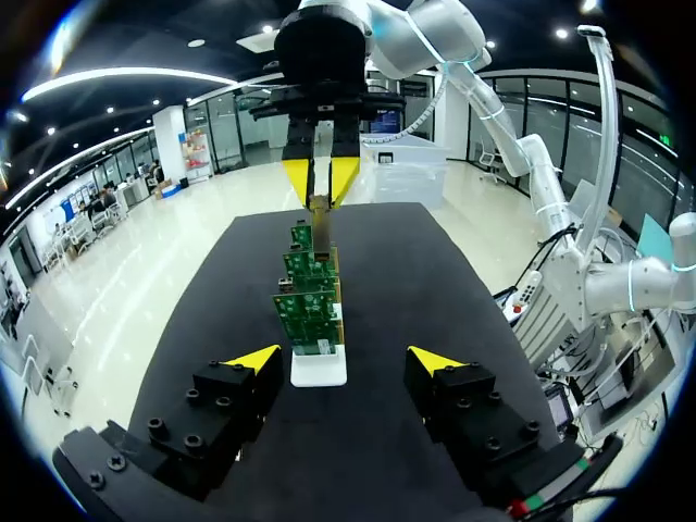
So which is further, the point at [398, 184] or the boards @ [310, 310]?

the point at [398, 184]

So which is further, the point at [365, 287] or the point at [258, 442]?

the point at [365, 287]

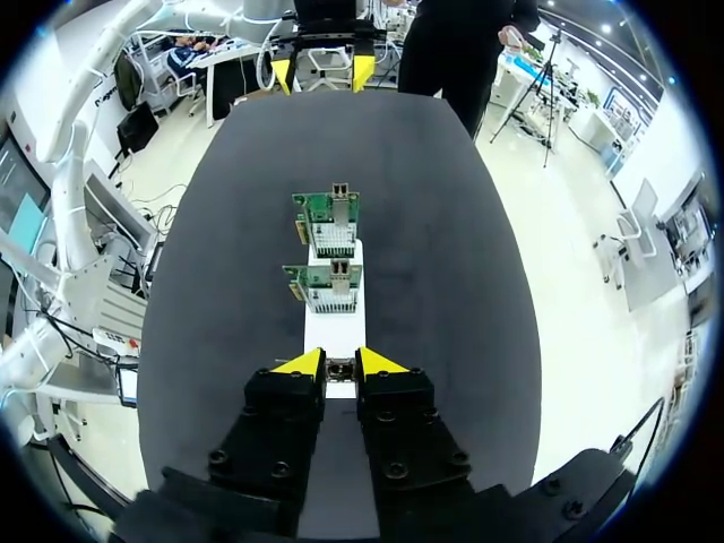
So which is further, the point at [363, 221] or the point at [220, 117]?

the point at [220, 117]

So which is further, the point at [509, 375] or the port @ [336, 206]?

the point at [509, 375]

